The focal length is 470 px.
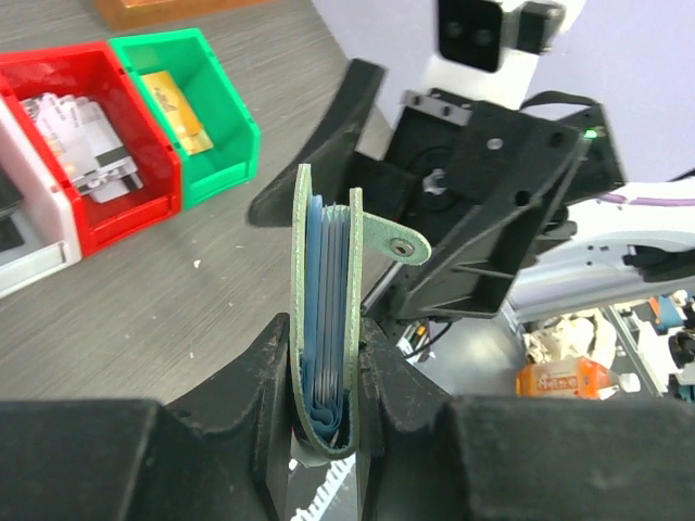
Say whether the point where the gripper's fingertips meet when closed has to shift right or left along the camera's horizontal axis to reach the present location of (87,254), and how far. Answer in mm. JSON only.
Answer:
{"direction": "left", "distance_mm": 238}

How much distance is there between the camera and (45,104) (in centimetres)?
44.5

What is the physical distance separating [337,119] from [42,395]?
35.8cm

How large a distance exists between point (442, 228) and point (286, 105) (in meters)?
0.530

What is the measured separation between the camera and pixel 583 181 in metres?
0.304

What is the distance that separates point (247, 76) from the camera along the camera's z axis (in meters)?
0.684

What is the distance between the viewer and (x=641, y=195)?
429mm

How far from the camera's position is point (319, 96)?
2.585 ft

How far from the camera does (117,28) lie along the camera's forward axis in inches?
21.79

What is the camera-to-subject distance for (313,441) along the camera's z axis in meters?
0.117

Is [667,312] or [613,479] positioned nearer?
[613,479]

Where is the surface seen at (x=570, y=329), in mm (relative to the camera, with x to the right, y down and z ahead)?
(458, 142, 980)

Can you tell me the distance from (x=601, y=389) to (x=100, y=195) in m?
0.837

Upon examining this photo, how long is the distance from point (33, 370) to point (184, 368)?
0.464 ft

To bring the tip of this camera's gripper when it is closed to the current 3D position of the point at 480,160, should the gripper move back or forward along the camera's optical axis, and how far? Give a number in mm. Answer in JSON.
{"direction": "forward", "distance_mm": 97}

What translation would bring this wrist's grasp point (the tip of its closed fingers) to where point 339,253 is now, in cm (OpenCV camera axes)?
(0.7, -2.1, -2.6)

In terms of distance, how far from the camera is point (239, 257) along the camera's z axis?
1.923ft

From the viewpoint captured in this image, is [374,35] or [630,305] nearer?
[374,35]

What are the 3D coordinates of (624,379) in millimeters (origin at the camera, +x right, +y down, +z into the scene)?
(479, 206, 824)

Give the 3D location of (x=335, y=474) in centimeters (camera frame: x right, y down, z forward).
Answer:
(-1.6, 27.0, 58.7)

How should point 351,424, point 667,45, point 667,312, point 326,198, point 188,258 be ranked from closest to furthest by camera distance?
point 351,424 < point 326,198 < point 188,258 < point 667,45 < point 667,312

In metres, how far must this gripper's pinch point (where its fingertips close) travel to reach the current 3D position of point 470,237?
0.088

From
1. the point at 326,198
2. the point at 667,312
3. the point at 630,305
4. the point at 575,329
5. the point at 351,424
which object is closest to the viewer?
the point at 351,424

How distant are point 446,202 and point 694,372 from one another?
17.271 feet

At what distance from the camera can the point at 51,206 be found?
1.280 ft

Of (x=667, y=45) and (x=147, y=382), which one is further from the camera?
(x=667, y=45)

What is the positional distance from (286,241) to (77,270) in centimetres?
27.0
